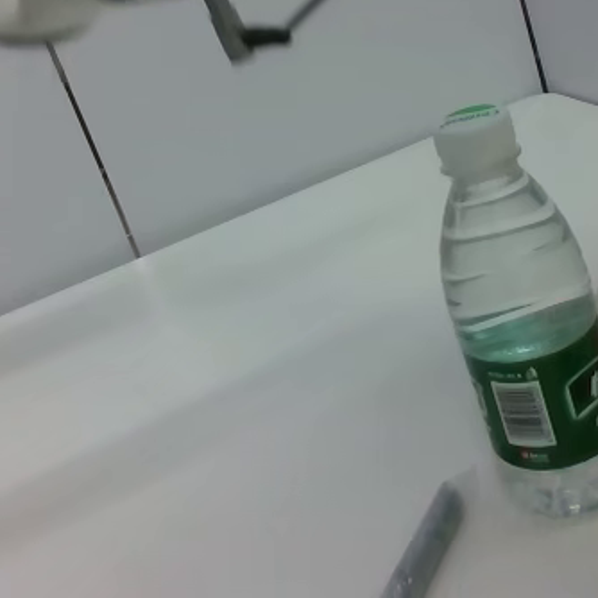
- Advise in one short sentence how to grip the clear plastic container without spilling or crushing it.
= Keep it upright and grip it gently around the body, since thin plastic can buckle if squeezed hard.
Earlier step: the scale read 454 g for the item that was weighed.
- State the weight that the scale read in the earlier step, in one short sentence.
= The scale read 454 g.
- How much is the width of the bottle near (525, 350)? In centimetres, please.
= 5.8
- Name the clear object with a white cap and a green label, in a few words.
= a plastic water bottle
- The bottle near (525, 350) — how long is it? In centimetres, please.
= 17.9
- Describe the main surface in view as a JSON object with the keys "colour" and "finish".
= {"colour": "white", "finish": "smooth"}
